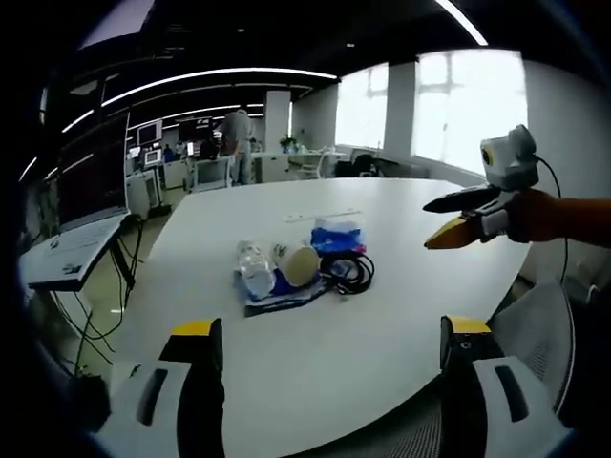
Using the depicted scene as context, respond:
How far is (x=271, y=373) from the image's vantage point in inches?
8.23

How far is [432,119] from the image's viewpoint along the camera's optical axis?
219.1 cm

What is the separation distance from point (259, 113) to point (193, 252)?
6347mm

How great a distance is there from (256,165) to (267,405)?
139.85 inches

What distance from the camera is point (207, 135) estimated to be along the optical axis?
8.399ft

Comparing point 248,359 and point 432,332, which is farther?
point 432,332

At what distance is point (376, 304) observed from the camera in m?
0.334

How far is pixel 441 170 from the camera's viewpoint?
228.2 cm

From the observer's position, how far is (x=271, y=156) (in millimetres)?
3077

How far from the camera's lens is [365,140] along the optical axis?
3608mm

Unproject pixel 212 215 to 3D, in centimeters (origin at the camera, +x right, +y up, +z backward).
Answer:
(-42.4, 7.5, -67.1)

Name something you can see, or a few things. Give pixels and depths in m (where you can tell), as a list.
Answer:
- black cable coil (351, 274)
- blue plastic bag (272, 293): 0.339 m
- thin white strip (321, 217)
- blue packet (336, 236): 0.499 m
- white table (381, 323): 0.295 m
- mesh chair (536, 323)

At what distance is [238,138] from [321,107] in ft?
11.169

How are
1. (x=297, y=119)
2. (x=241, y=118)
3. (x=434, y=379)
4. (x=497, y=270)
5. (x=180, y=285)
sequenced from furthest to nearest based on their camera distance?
1. (x=297, y=119)
2. (x=241, y=118)
3. (x=497, y=270)
4. (x=180, y=285)
5. (x=434, y=379)

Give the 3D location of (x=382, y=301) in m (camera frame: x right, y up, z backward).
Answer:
(0.103, -0.119, -0.343)

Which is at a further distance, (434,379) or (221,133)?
(221,133)

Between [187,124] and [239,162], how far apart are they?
130.2 cm

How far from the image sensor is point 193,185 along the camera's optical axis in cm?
189.5
